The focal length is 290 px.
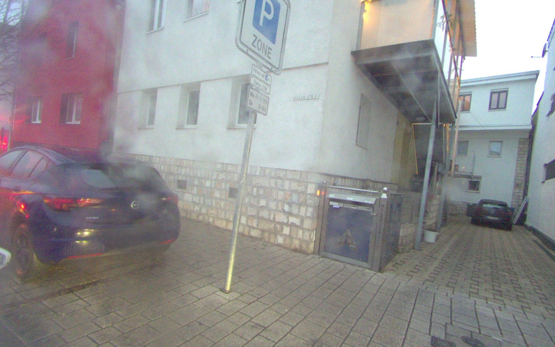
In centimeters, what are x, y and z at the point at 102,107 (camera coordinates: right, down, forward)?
(-632, -254, 1020)

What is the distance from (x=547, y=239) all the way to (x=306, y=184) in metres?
11.9

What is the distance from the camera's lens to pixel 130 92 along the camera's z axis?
30.2 ft

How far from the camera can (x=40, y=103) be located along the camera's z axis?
13.4m

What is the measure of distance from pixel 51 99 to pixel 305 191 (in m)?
12.9

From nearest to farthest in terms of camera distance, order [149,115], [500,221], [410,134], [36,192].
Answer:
[36,192]
[149,115]
[410,134]
[500,221]

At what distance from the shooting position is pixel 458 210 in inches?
855

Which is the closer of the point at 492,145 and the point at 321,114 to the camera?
the point at 321,114

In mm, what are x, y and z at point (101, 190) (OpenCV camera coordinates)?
(-2012, 105, 3233)

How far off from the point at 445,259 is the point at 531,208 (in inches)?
622

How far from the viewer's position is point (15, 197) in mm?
3268

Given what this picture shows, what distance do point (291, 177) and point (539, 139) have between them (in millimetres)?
18841

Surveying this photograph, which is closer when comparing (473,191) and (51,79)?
(51,79)

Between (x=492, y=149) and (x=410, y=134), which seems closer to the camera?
(x=410, y=134)

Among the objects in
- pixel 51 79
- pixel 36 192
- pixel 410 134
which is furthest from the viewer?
pixel 51 79

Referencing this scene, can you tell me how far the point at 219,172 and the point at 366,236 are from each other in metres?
3.60

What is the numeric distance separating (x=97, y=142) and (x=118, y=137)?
1328mm

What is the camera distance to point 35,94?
13.1 metres

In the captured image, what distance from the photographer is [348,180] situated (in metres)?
6.41

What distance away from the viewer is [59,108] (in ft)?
38.8

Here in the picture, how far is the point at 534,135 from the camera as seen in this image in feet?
62.6

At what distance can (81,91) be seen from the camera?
10920 mm

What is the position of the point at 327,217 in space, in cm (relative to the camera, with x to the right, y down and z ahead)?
(92, 65, 534)
